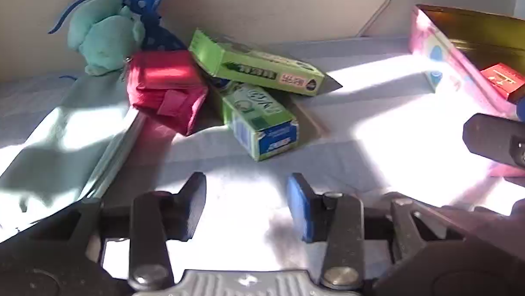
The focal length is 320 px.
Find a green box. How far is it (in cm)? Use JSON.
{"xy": [229, 59], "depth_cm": 28.7}
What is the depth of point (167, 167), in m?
0.268
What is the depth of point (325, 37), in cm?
50.6
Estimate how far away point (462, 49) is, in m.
0.442
